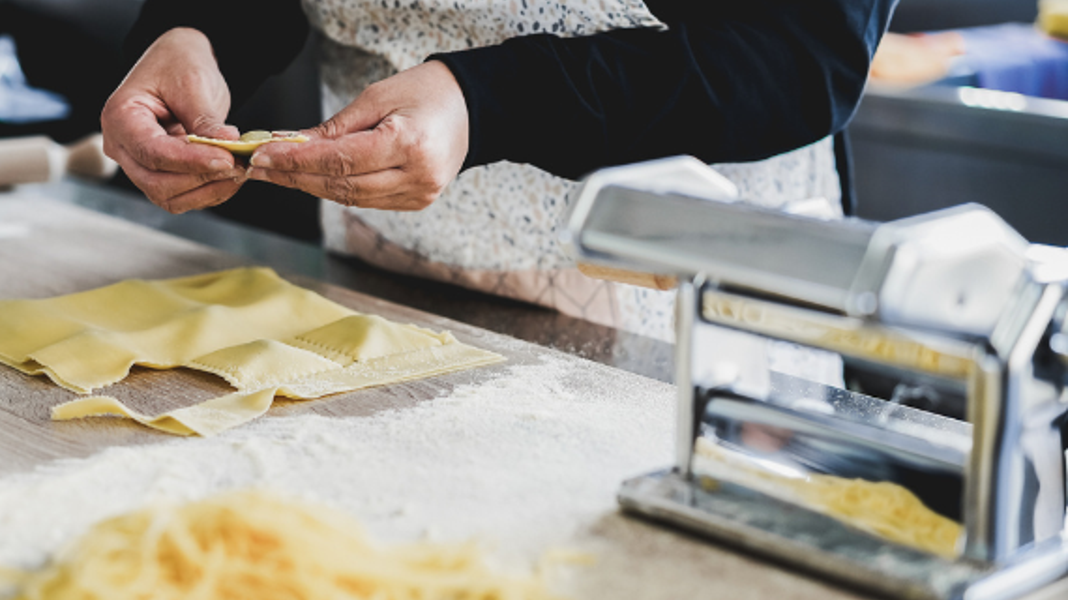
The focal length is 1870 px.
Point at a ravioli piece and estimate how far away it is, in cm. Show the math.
Position in the image: (252, 139)
Endpoints: (186, 139), (306, 135)
Span in pixels = sqrt((306 - 186)^2 + (139 - 135)^2) = 120 px
Physical span: about 7.0 cm
Depth = focal length * physical span / span in pixels = 1870 * 7.0 / 120 = 109.1 cm
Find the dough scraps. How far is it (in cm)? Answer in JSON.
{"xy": [210, 342], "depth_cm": 110.4}
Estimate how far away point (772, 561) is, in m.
0.833
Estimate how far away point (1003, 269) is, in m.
0.769
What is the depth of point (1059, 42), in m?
1.771
